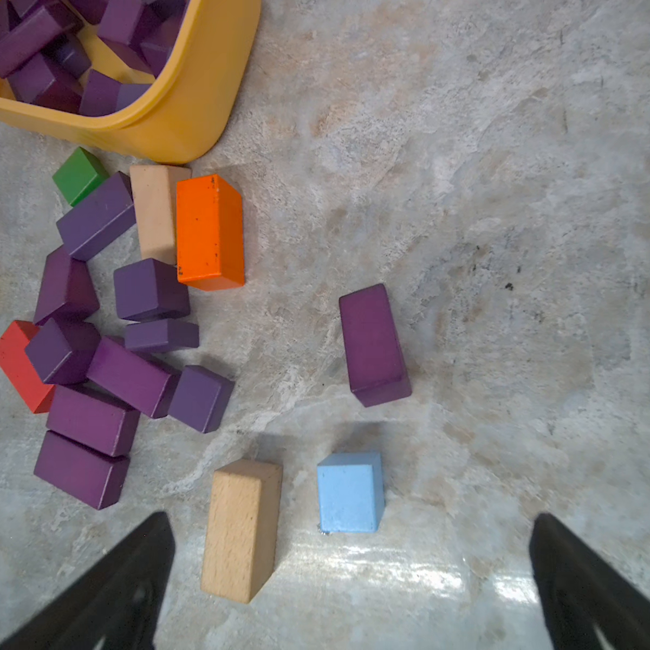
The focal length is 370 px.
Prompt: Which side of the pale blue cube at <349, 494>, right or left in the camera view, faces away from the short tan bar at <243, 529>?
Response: Right

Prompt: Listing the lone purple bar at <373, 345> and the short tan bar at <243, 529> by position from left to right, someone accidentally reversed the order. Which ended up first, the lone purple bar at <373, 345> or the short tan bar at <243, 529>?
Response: The lone purple bar

